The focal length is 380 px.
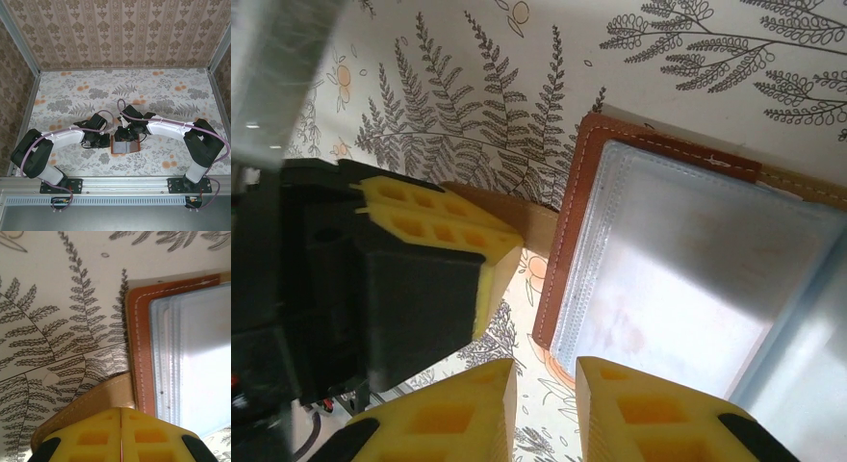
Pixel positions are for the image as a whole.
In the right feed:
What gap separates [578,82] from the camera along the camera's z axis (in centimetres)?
13.1

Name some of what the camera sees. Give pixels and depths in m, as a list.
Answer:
- pale credit card [684,279]: 0.116 m

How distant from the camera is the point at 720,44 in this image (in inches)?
4.09

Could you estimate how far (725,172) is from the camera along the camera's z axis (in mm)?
109

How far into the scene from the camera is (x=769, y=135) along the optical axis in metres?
0.10

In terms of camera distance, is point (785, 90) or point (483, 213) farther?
point (483, 213)

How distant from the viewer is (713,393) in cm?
12.1

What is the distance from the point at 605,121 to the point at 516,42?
47 millimetres

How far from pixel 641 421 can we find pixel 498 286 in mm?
71

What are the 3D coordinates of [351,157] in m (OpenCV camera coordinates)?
(-0.115, -0.044, 0.227)

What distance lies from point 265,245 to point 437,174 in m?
0.11

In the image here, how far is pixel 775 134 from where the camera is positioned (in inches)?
4.03

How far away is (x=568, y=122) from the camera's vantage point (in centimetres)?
13.8

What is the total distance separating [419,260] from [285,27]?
0.06 meters

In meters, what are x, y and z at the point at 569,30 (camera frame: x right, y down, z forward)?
(0.010, -0.068, 0.127)

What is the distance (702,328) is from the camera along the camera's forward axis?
117 millimetres

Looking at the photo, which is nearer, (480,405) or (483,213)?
(480,405)
